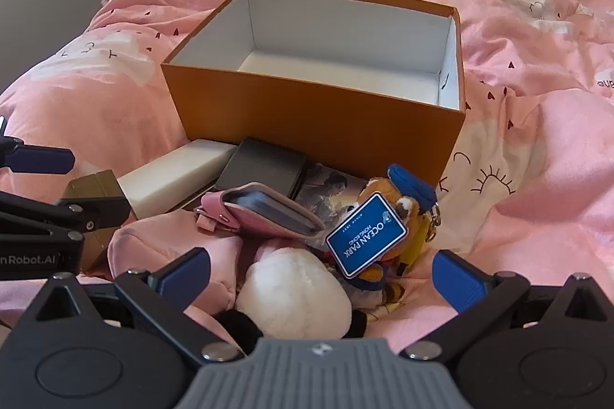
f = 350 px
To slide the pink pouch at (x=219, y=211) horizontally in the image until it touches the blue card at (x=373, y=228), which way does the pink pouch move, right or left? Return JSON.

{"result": "right"}

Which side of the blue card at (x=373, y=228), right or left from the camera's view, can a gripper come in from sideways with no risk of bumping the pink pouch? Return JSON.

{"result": "right"}

